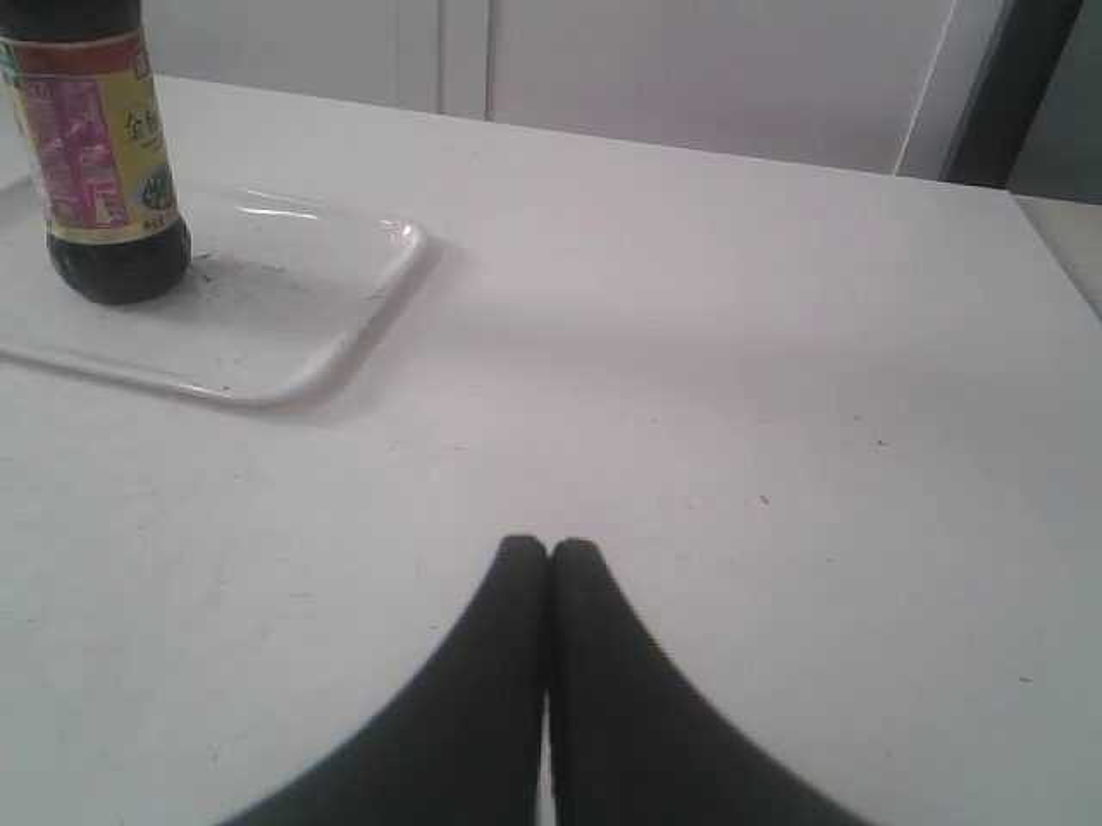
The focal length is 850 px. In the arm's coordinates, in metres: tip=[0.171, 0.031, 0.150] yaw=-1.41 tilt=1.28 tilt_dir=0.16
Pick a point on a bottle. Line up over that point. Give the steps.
Bottle: at (74, 59)
Where the gripper would land: below the image
Offset right in the image: about -0.200 m
Offset up in the image: about 0.297 m
Image right, in the arm's axes = (cos(yaw), sin(yaw)) = (cos(-1.41), sin(-1.41)) = (0.160, -0.987)
Image up, in the arm's axes = (-sin(yaw), cos(yaw)) = (0.987, 0.160)
Move = offset right * image right + offset up * image up = -0.200 * (0.160, -0.987) + 0.297 * (0.987, 0.160) = (0.261, 0.245) m
New position = tip + move = (0.171, 0.031) + (0.261, 0.245) = (0.432, 0.276) m
Length of the move = sqrt(0.261^2 + 0.245^2) = 0.358 m
Lined up to begin with (within 0.02 m)? 0.358 >= 0.02, so no
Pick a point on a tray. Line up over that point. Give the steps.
Tray: at (293, 276)
Where the gripper would land: below the image
Offset right in the image: about -0.135 m
Offset up in the image: about 0.337 m
Image right, in the arm's axes = (cos(yaw), sin(yaw)) = (cos(-1.41), sin(-1.41)) = (0.160, -0.987)
Image up, in the arm's axes = (-sin(yaw), cos(yaw)) = (0.987, 0.160)
Move = offset right * image right + offset up * image up = -0.135 * (0.160, -0.987) + 0.337 * (0.987, 0.160) = (0.311, 0.187) m
New position = tip + move = (0.171, 0.031) + (0.311, 0.187) = (0.482, 0.218) m
Length of the move = sqrt(0.311^2 + 0.187^2) = 0.363 m
Lined up to begin with (within 0.02 m)? 0.363 >= 0.02, so no
